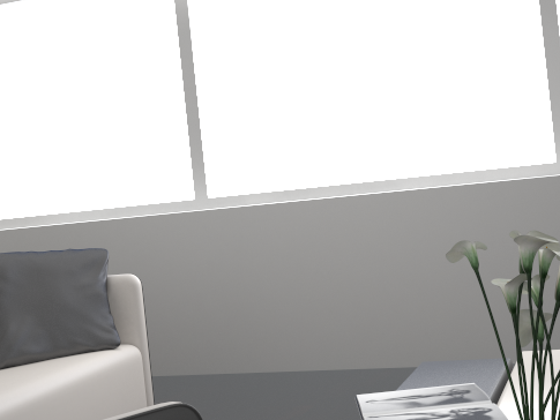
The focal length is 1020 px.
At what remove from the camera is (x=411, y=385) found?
311 centimetres

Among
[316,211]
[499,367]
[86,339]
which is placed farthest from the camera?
[316,211]

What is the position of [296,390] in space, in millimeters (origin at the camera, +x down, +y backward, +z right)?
(841, -4774, 75)

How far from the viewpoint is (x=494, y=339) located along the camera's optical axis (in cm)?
489

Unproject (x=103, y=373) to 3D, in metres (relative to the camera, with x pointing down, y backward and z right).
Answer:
(0.62, -3.86, -0.67)

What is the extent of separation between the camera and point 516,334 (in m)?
2.31

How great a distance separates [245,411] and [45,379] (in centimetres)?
116

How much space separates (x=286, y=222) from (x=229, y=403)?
1.03 meters

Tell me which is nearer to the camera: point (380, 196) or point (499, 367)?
point (499, 367)

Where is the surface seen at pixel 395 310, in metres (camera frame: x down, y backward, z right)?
(0.50, -5.05, 0.57)

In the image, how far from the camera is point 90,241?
222 inches

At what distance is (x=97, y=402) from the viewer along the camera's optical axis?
150 inches

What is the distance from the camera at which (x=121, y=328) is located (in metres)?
4.22

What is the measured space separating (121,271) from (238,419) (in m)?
1.54

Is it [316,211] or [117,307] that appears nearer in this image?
[117,307]

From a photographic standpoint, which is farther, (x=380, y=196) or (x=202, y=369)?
(x=202, y=369)

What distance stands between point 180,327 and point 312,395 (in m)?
1.10

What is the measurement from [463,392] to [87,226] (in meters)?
3.22

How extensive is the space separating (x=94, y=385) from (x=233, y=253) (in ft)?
5.49

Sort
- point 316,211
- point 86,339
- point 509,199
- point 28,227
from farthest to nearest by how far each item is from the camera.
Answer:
point 28,227, point 316,211, point 509,199, point 86,339

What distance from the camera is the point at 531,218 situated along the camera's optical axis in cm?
479

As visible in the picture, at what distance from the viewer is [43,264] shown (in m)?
4.15

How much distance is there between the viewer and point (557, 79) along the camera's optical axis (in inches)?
193
